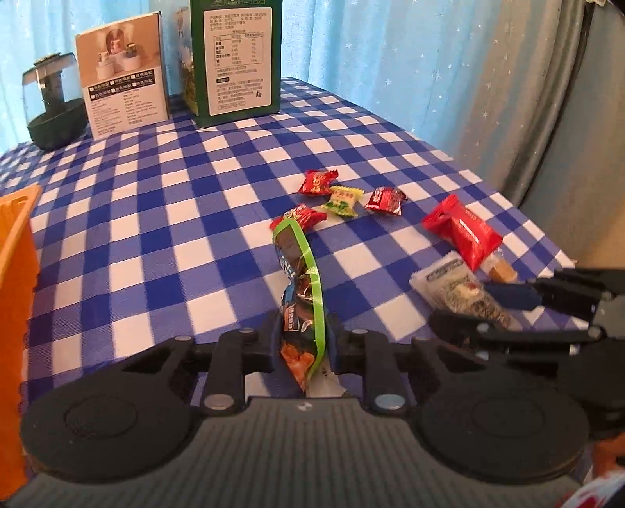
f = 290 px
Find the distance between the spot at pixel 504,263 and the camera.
8.1 inches
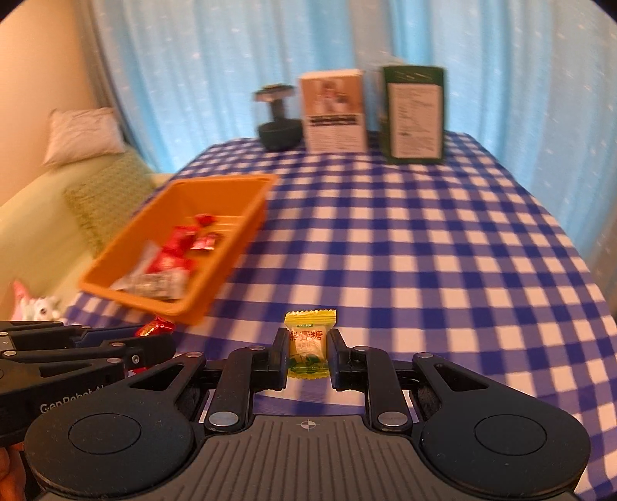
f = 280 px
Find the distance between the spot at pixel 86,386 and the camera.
3.1 inches
